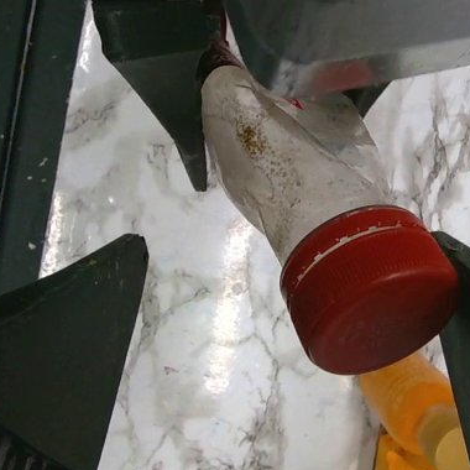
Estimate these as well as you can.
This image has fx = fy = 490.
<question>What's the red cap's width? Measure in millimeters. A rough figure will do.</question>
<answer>35 millimetres</answer>
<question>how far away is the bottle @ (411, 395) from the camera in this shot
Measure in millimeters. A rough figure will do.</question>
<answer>363 millimetres</answer>
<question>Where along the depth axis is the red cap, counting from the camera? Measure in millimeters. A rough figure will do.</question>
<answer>96 millimetres</answer>
